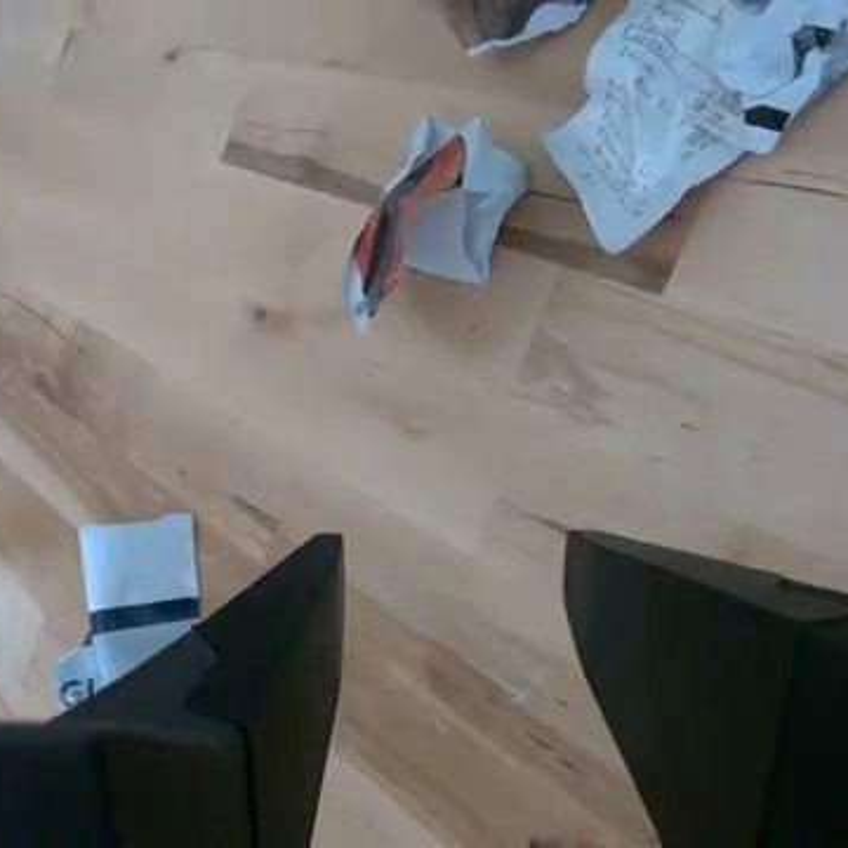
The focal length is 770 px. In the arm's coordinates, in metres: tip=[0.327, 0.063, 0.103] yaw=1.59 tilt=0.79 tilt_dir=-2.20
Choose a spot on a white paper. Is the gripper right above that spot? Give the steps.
White paper: pixel (696, 60)
Going straight down, the gripper lands at: (693, 533)
Gap right in the picture: about 0.006 m
Gap up in the picture: about 0.123 m
Picture right, in the arm's axes = (cos(yaw), sin(yaw)) = (cos(1.59), sin(1.59)) = (-0.019, 1.000)
Picture up, in the arm's axes = (-sin(yaw), cos(yaw)) = (-1.000, -0.019)
Move = gap right * picture right + gap up * picture up = 0.006 * (-0.019, 1.000) + 0.123 * (-1.000, -0.019) = (-0.123, 0.004) m
New position = tip + move = (0.327, 0.063) + (-0.123, 0.004) = (0.204, 0.067) m
Distance to move = sqrt((-0.123)^2 + 0.004^2) = 0.123 m
Lined up (within 0.02 m)? 0.123 >= 0.02, so no
